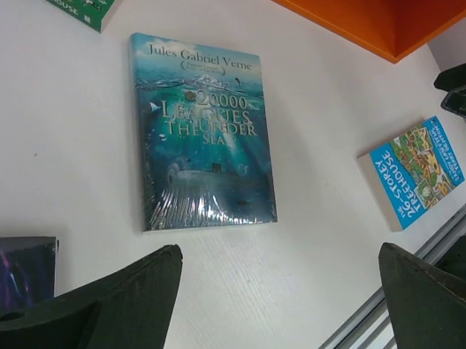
To place the bright blue book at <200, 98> at the cover at <21, 261>, the robot would have to move it horizontally to the left in the image.
Vertical direction in the photo, the cover at <21, 261> to the bright blue book: up.
